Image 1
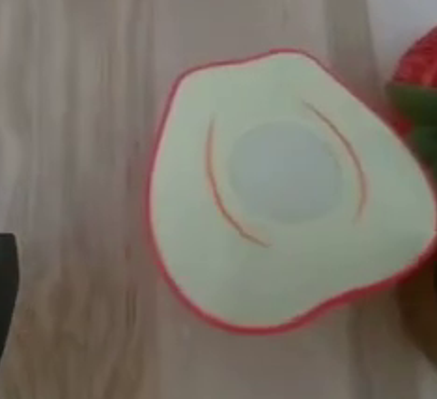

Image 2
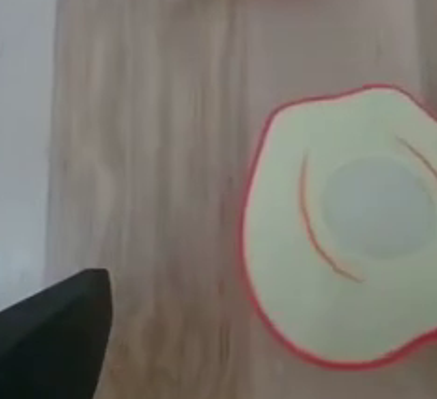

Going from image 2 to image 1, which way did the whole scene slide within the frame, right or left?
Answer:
Left.
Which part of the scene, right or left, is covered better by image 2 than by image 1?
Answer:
Left.
